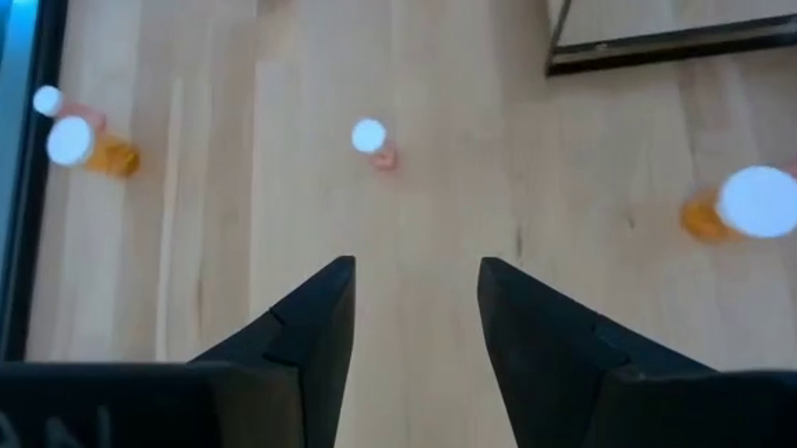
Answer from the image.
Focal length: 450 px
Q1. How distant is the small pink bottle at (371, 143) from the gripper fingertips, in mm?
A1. roughly 241 millimeters

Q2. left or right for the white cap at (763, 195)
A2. right

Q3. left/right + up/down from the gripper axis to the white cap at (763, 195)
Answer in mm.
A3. right by 231 millimeters and down by 34 millimeters

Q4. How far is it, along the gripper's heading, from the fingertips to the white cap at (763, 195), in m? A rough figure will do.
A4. roughly 0.17 meters

